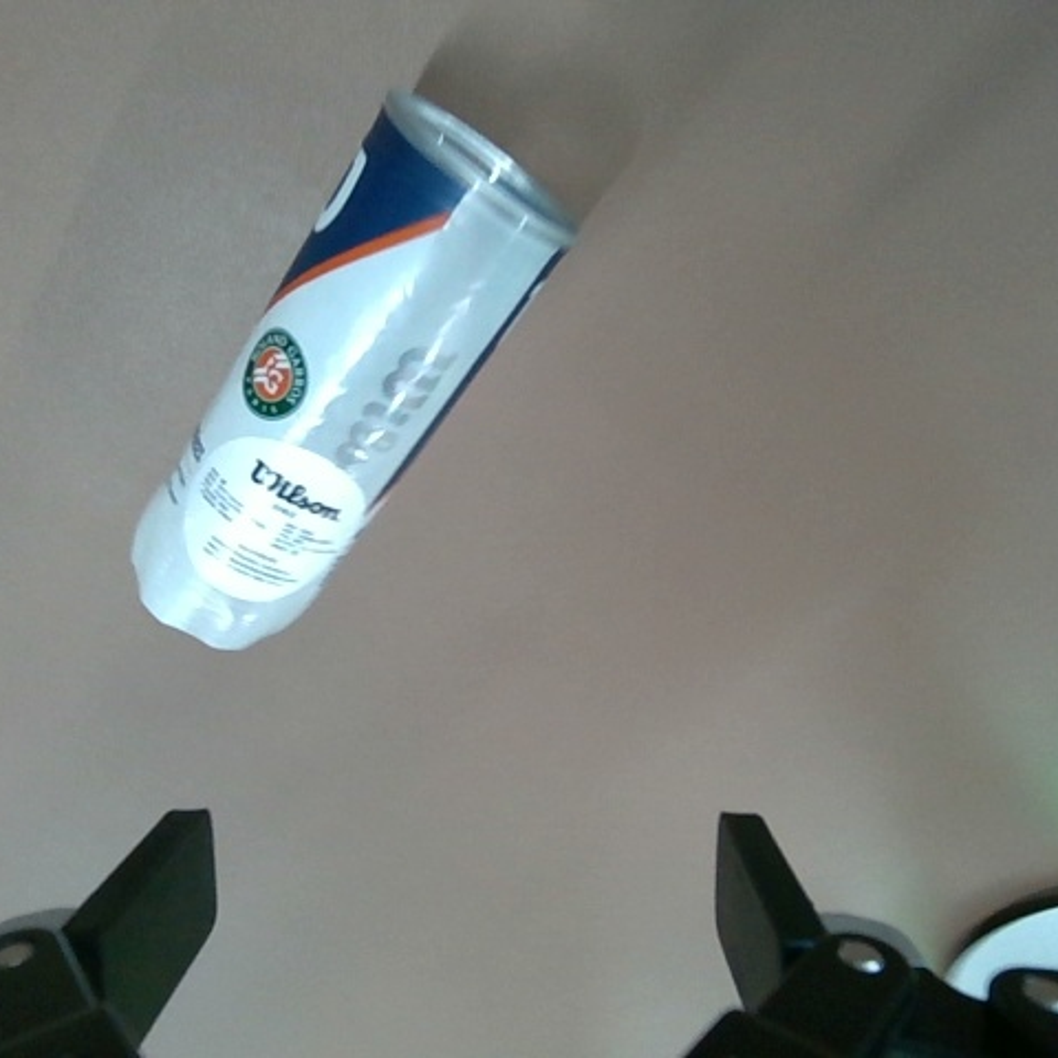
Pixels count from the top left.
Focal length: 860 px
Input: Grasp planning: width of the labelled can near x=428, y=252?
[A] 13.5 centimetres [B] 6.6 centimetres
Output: B
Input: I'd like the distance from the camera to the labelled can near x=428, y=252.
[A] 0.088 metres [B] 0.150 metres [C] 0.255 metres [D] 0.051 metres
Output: C
